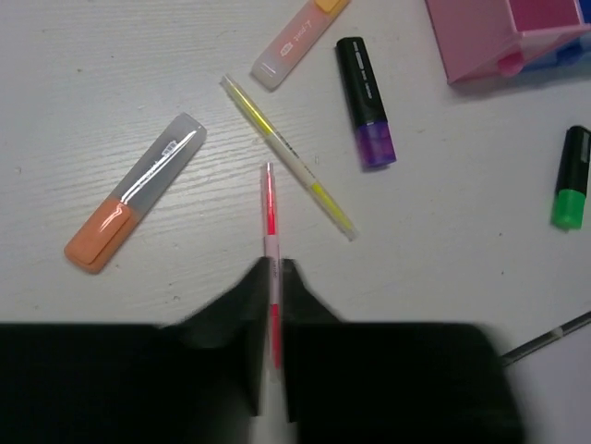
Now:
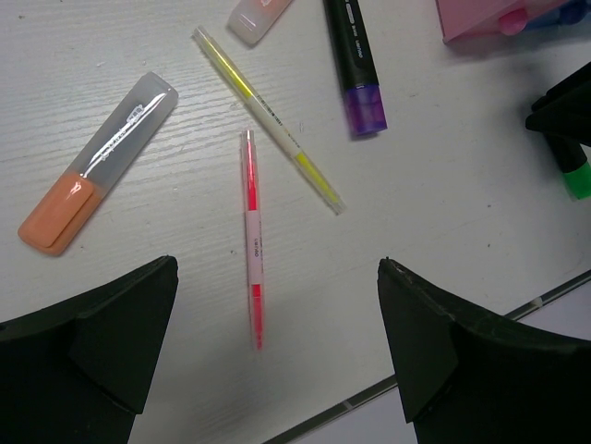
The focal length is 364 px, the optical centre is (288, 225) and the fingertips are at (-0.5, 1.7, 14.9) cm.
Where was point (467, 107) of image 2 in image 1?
[474, 142]
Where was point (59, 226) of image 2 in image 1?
[99, 245]
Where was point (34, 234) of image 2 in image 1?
[78, 252]
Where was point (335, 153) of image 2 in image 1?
[348, 183]
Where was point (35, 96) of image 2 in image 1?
[86, 134]
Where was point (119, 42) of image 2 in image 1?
[158, 88]
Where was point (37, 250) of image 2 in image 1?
[79, 266]
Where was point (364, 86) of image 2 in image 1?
[373, 123]
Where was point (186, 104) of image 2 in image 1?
[214, 140]
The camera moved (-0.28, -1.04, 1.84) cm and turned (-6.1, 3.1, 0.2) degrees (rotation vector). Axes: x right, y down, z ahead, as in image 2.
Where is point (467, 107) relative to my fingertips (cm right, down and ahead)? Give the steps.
Same point in image 1: (474, 142)
Lens distortion: small, but the parallax is too slight for a reliable depth
Depth by eye ≈ 30.7 cm
Right of the camera ≈ 15.3 cm
Down from the camera ≈ -10.0 cm
Offset = (right, down, depth) - fingertips = (15.3, -10.0, 30.7) - (-0.5, 1.7, 14.9) = (15.8, -11.7, 15.8) cm
Is that point where the fingertips would close? no
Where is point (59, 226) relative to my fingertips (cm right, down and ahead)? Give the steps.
Same point in image 1: (99, 245)
Lens distortion: small
Without the rotation = (99, 245) rotated by (6.1, -3.1, -0.2) degrees = (73, 207)
Shift in y = 207 - 226 = -19 px
Pixels from centre = 207 - 225 = -18 px
Depth = (focal length × move down - pixels from centre × move ahead) / shift = (364 × (-1.04) - (-18) × 1.84) / (-19) = (-378.56 - (-33.12)) / (-19) = -345.44 / (-19) = 18.2 cm
Right of the camera ≈ -11.6 cm
Down from the camera ≈ 0.0 cm
Offset = (right, down, depth) - fingertips = (-11.6, 0.0, 18.2) - (-0.5, 1.7, 14.9) = (-11.1, -1.7, 3.3) cm
Is that point where the fingertips would close? no
